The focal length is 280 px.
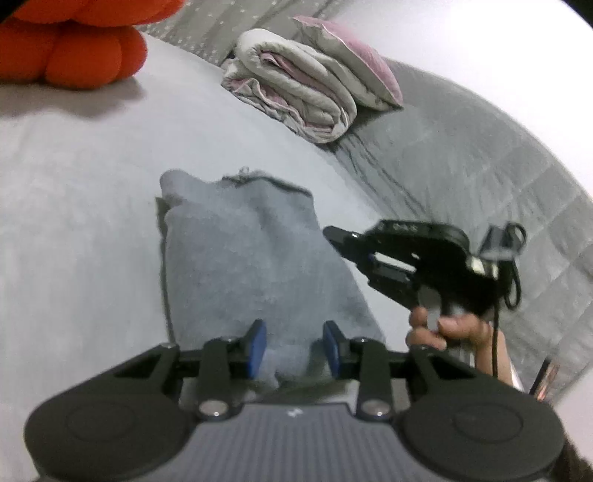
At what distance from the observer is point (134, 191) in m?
0.20

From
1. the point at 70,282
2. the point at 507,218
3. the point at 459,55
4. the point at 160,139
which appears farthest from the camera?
the point at 459,55

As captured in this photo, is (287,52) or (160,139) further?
(287,52)

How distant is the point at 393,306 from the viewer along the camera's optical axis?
40.9cm

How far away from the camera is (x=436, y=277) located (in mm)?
209

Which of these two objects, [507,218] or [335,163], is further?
[335,163]

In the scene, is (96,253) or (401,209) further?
(401,209)

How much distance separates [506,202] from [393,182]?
0.39 m

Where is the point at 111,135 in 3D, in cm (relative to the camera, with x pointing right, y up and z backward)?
(-19.6, 13.3, -22.2)

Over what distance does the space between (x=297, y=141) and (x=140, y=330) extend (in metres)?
0.73

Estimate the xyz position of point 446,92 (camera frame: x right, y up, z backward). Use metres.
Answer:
(0.602, 0.686, -0.850)

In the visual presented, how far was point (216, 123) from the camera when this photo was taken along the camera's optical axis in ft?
1.43

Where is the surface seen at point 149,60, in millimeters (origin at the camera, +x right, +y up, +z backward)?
(-353, 482, -465)

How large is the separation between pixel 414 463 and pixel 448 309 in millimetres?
193

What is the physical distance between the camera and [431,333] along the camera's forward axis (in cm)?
20.1

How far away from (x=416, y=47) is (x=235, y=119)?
1323 millimetres

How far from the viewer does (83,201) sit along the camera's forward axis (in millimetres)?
154

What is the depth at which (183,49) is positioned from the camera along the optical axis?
81.0 centimetres

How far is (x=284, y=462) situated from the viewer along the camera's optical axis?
0.04m

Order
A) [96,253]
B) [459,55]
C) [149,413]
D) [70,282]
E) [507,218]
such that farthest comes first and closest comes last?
1. [459,55]
2. [507,218]
3. [96,253]
4. [70,282]
5. [149,413]

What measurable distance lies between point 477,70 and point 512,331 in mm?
1150

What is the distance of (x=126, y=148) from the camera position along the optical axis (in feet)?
0.74

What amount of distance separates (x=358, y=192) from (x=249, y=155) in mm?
416
